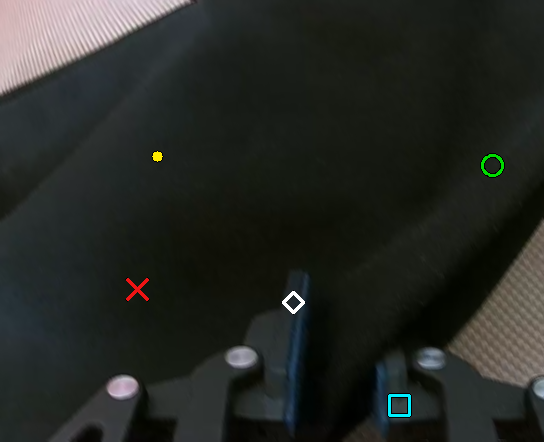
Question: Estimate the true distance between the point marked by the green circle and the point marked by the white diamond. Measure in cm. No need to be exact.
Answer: 10

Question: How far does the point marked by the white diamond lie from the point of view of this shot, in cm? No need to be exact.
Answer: 10

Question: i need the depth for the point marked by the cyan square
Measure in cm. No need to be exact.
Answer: 7

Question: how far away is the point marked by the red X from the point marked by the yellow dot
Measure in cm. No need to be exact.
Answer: 5

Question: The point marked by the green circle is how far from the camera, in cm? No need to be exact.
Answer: 13

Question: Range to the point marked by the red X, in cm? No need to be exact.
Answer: 13

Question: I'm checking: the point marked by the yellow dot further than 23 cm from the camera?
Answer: nope

